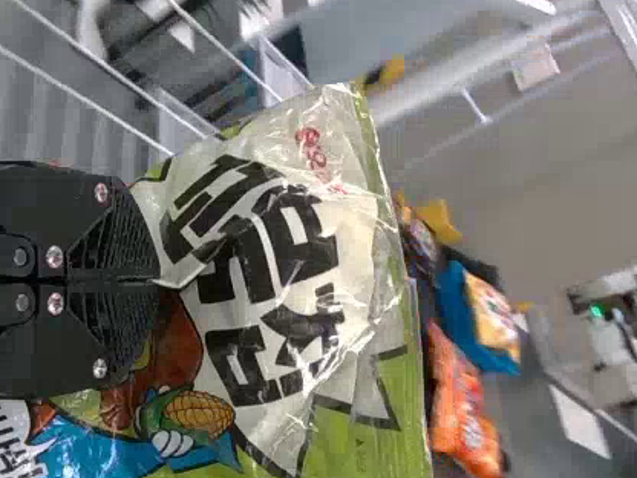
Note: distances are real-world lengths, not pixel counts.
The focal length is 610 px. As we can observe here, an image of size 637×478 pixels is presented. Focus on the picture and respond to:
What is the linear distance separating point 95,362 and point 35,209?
37 mm

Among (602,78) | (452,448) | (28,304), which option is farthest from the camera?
(602,78)

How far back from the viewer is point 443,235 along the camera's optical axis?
5.537ft

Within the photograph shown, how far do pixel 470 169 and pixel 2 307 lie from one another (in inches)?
64.66

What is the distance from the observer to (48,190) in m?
0.13

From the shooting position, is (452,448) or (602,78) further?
(602,78)

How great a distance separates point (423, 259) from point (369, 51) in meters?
0.94

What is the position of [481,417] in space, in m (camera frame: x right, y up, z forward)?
(0.344, -0.378, 1.234)

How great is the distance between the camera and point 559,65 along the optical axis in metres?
1.52

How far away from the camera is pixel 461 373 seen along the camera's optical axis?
127.2cm

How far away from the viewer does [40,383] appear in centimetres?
12.5

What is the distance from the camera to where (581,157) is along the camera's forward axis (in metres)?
1.58

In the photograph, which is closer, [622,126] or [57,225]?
[57,225]

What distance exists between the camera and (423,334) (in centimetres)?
126.9

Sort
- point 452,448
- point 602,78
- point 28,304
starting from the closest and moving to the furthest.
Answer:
1. point 28,304
2. point 452,448
3. point 602,78

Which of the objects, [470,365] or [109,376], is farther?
[470,365]

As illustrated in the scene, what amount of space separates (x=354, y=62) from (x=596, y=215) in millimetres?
972

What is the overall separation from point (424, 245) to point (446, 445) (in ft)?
1.63

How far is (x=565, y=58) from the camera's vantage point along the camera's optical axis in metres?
1.51

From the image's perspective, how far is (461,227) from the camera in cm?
177.0

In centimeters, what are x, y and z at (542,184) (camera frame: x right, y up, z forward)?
(62.6, 15.2, 165.5)

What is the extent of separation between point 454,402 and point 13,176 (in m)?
1.15

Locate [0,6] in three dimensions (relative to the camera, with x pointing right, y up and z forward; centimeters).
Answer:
(-19.7, 14.4, 39.8)
